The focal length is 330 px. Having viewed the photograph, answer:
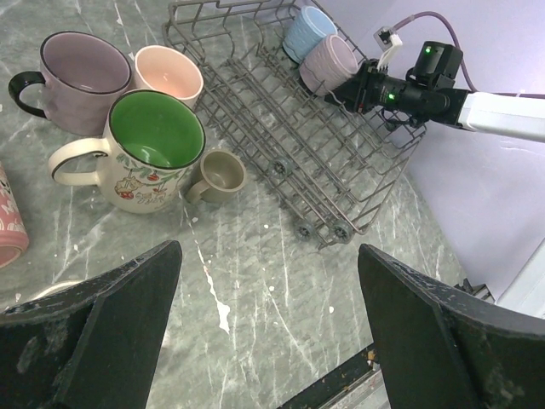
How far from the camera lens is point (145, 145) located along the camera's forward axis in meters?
0.425

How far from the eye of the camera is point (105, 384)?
0.280 feet

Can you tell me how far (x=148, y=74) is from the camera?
1.426 ft

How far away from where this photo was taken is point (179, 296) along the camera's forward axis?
39.4cm

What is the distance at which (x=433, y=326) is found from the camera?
86mm

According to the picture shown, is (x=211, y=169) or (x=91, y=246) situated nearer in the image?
(x=91, y=246)

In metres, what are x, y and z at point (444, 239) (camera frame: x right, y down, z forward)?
(0.404, 0.075, 0.772)

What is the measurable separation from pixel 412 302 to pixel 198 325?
13.33 inches

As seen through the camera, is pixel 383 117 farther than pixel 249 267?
Yes

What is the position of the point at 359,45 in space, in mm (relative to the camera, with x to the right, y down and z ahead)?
(249, -455, 935)

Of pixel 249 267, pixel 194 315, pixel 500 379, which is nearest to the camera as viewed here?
pixel 500 379

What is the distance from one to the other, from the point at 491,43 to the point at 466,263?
0.493m

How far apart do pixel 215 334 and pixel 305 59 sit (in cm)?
56.1

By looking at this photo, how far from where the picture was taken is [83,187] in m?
0.390

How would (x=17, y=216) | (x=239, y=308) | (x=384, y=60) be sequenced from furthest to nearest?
(x=384, y=60) > (x=239, y=308) > (x=17, y=216)

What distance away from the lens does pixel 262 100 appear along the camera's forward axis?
24.91 inches

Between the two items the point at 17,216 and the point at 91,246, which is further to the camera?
the point at 91,246

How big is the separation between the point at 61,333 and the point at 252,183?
0.467m

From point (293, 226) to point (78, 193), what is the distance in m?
0.305

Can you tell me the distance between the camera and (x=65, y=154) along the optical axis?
0.309 m

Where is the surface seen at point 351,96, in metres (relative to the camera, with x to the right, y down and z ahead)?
(0.161, -0.223, 0.673)

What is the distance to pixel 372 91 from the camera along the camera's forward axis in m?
0.644

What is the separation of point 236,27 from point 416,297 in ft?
2.400
